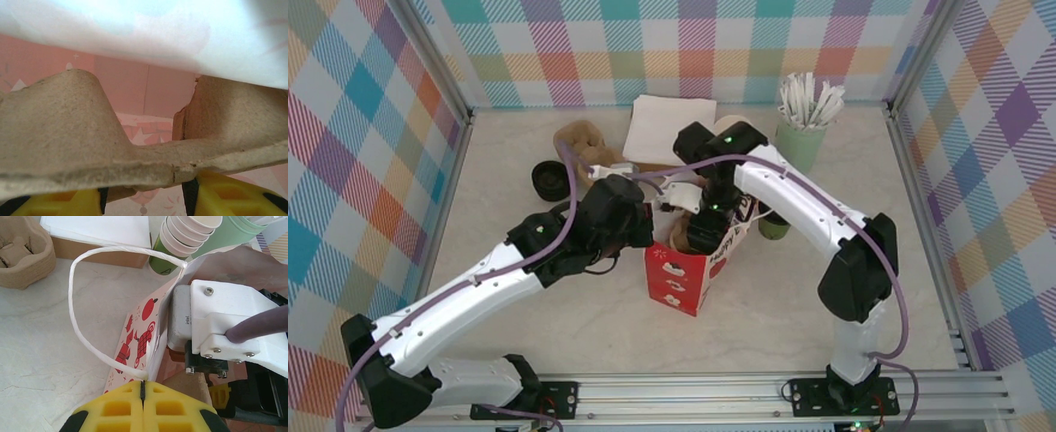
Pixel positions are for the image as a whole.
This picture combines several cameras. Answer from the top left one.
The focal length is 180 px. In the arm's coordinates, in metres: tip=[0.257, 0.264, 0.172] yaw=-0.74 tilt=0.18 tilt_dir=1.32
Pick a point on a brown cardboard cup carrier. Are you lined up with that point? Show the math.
Brown cardboard cup carrier: at (89, 135)
Going straight down, the gripper lands at: (153, 99)
Gap right in the picture ≈ -0.018 m
Gap up in the picture ≈ 0.032 m, ignoring height (the point only appears below the landing spot because of the viewpoint)
Picture right, in the arm's axes = (cos(yaw), sin(yaw)) = (cos(-0.74), sin(-0.74)) = (0.738, -0.674)
Picture up, in the arm's axes = (-sin(yaw), cos(yaw)) = (0.674, 0.738)
Move = gap right · picture right + gap up · picture up = -0.018 · (0.738, -0.674) + 0.032 · (0.674, 0.738) = (0.008, 0.036) m
New position = tip + move = (0.257, 0.264) + (0.008, 0.036) = (0.265, 0.300) m
Distance to move = √(0.008² + 0.036²) = 0.037 m
Lined up (within 0.02 m)? 0.037 ≥ 0.02, so no
